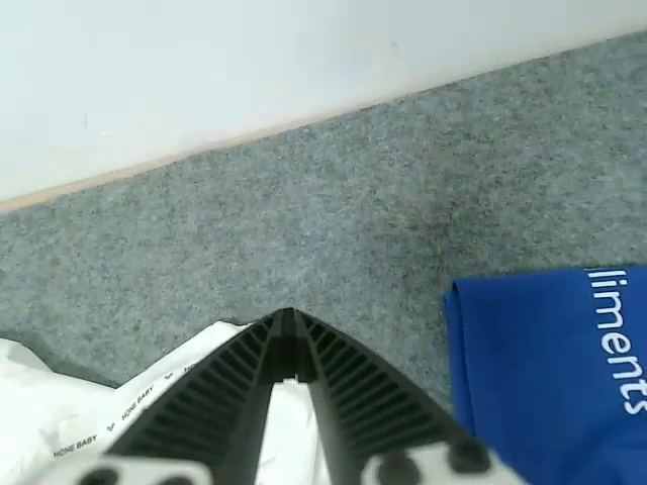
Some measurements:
the spot at pixel (161, 438) depth from viewpoint (mm) = 83
closest to lens, the blue shirt near (556, 364) or the spot at pixel (428, 127) = blue shirt near (556, 364)
Euclidean distance the white shirt near (40, 414) to the spot at pixel (605, 304) (mm) = 355
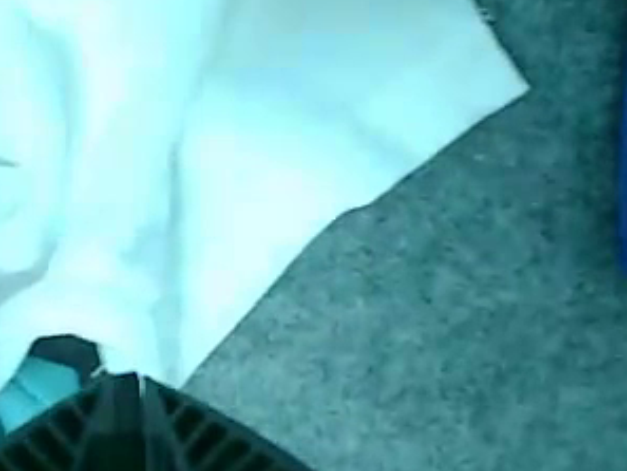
the spot at pixel (258, 17) depth from viewpoint (mm) = 182
Euclidean distance the spot at pixel (258, 17) to the spot at pixel (79, 32) (mm) = 34
